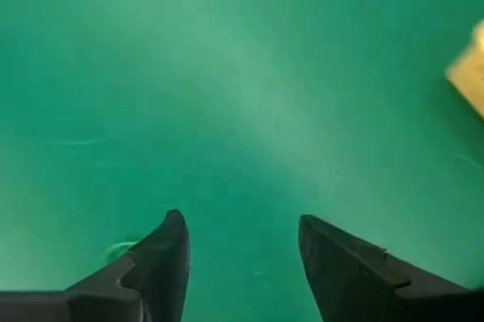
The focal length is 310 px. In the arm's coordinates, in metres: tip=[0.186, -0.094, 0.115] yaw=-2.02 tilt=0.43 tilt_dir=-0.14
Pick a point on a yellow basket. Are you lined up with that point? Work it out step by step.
Yellow basket: at (483, 75)
Spot straight below the gripper: (254, 206)
Gap right in the picture ≈ 0.132 m
Gap up in the picture ≈ 0.078 m
Picture right, in the arm's axes = (cos(yaw), sin(yaw)) = (cos(-2.02), sin(-2.02)) = (-0.434, -0.901)
Picture up, in the arm's axes = (-sin(yaw), cos(yaw)) = (0.901, -0.434)
Move = gap right × picture right + gap up × picture up = 0.132 × (-0.434, -0.901) + 0.078 × (0.901, -0.434) = (0.013, -0.153) m
New position = tip + move = (0.186, -0.094) + (0.013, -0.153) = (0.199, -0.247) m
Distance to move = √(0.013² + (-0.153)²) = 0.154 m
Lined up (within 0.02 m)? 0.154 ≥ 0.02, so no
